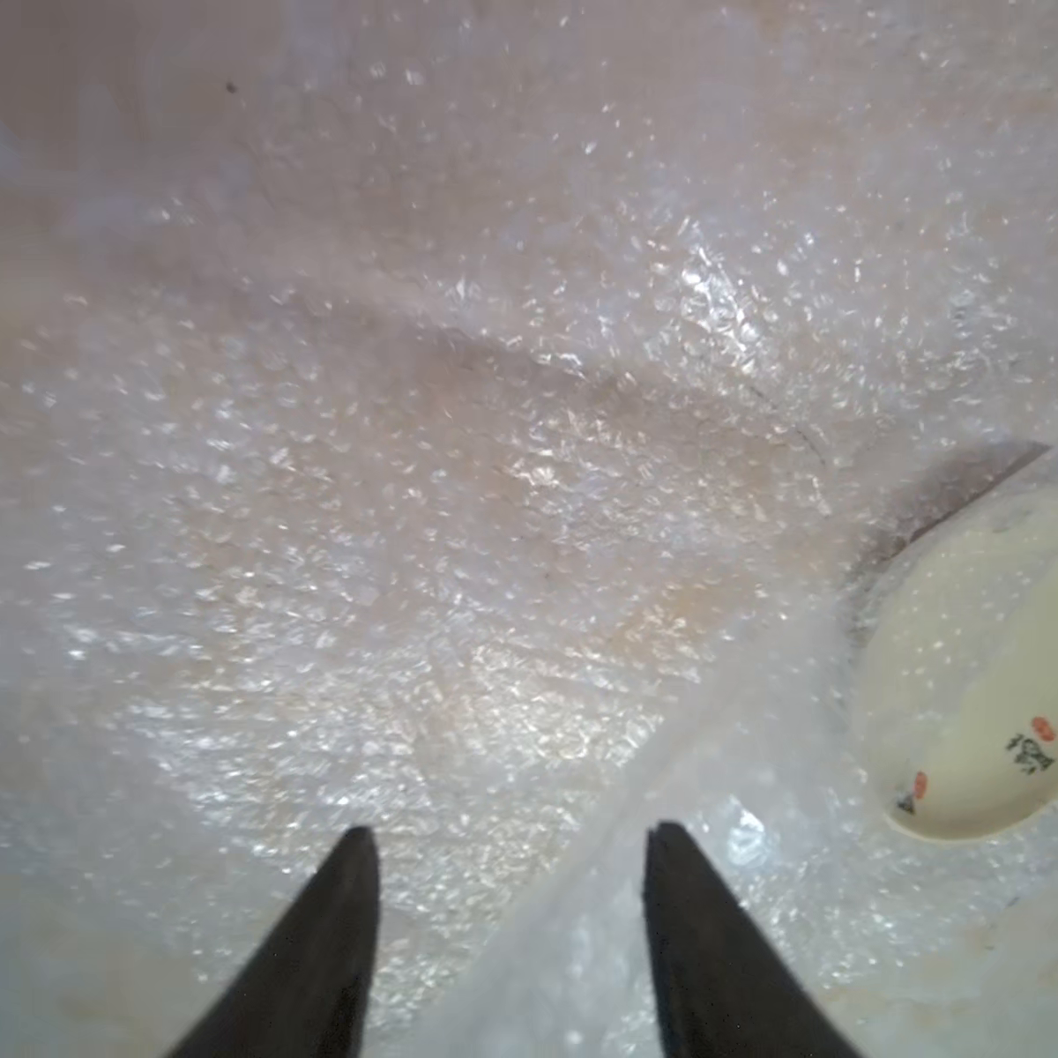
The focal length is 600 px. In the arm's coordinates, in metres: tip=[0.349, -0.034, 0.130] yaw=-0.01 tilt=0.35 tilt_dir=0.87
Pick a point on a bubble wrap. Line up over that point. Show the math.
Bubble wrap: pixel (391, 383)
Spot straight below the gripper: (431, 605)
Gap right in the image ≈ -0.011 m
Gap up in the image ≈ 0.071 m
Image right, in the arm's axes = (cos(yaw), sin(yaw)) = (cos(-0.01), sin(-0.01)) = (1.000, -0.010)
Image up, in the arm's axes = (-sin(yaw), cos(yaw)) = (0.010, 1.000)
Move = gap right · image right + gap up · image up = -0.011 · (1.000, -0.010) + 0.071 · (0.010, 1.000) = (-0.010, 0.071) m
Target = tip + move = (0.349, -0.034) + (-0.010, 0.071) = (0.339, 0.037) m
Distance to move = √((-0.010)² + 0.071²) = 0.072 m
Already lined up (within 0.02 m)? 0.072 ≥ 0.02, so no
